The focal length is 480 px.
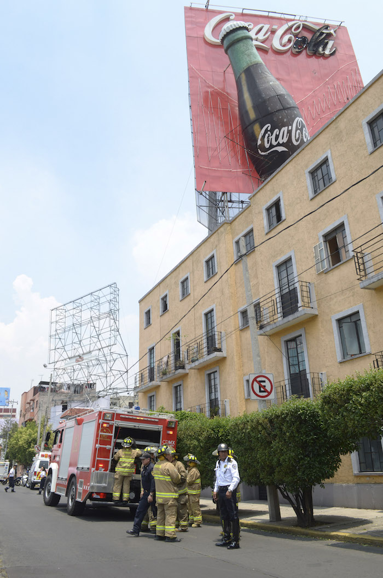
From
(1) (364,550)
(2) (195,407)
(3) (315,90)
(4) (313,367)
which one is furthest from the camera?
(3) (315,90)

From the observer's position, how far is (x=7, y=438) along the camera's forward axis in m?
78.2

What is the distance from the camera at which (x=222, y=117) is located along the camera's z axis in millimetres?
30422

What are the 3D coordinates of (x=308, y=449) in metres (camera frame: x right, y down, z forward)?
(2.55, 3.48, 10.52)

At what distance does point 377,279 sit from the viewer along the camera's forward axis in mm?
14141

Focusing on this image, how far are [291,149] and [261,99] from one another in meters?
3.96

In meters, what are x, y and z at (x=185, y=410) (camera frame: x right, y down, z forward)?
(-0.28, 5.94, 23.59)

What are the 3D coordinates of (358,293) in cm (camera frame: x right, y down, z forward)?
(535, 16, 1556)

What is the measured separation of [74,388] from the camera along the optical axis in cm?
5834

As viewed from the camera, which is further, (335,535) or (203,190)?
(203,190)

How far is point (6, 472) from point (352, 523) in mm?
43341

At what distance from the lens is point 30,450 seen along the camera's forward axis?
56.9m

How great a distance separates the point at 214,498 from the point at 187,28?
1269 inches

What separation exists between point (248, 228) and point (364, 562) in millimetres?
17056

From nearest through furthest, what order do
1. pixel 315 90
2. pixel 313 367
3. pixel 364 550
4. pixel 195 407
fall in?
pixel 364 550, pixel 313 367, pixel 195 407, pixel 315 90

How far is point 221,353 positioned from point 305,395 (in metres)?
6.09

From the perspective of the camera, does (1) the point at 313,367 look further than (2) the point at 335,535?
Yes

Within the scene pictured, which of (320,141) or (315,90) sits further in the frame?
(315,90)

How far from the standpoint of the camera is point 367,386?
8.87 m

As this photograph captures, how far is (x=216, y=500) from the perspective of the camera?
9547 millimetres

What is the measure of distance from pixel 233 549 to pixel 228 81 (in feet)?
95.8

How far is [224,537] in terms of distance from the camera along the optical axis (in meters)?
9.12

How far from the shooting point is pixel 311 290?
57.6 feet
